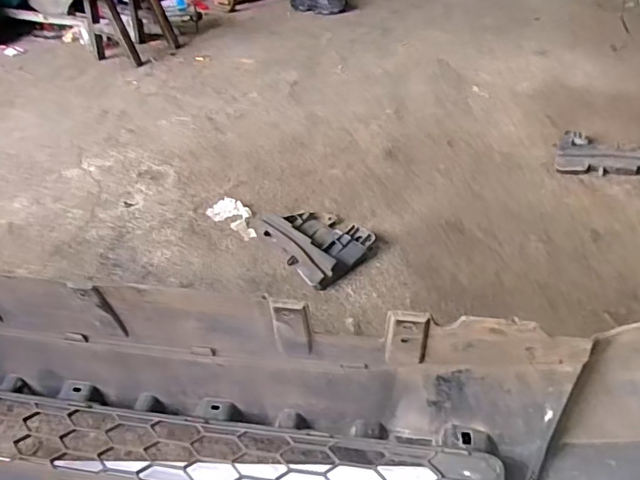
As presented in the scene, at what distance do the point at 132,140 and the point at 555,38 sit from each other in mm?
1524

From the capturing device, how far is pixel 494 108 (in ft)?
4.629

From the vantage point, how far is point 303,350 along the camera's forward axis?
57.7 centimetres

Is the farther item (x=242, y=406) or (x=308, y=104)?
(x=308, y=104)

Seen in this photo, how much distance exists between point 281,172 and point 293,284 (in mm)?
385

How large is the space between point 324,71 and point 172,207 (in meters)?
0.812

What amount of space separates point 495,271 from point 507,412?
394mm

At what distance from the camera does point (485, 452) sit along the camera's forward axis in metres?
0.571

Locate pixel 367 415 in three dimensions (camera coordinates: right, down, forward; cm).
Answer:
(5.8, 21.7, 61.6)

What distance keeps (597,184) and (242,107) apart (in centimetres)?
96.2

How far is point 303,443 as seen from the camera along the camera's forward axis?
0.606m

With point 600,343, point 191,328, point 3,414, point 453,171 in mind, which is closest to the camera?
point 600,343

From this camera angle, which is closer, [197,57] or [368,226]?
[368,226]

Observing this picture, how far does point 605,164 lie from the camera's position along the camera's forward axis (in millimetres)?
1131

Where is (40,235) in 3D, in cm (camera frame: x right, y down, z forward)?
(-57.8, -1.0, 103.6)

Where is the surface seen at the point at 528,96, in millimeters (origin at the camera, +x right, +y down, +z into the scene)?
(611, -421, 1464)

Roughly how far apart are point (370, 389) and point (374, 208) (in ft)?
1.805

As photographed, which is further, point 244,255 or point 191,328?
point 244,255

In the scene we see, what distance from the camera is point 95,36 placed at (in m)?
1.786

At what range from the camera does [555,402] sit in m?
0.549

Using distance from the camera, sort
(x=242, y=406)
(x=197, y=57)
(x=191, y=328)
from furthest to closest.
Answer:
(x=197, y=57), (x=242, y=406), (x=191, y=328)

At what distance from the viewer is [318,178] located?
3.920 feet

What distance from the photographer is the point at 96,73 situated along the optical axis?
1698 mm
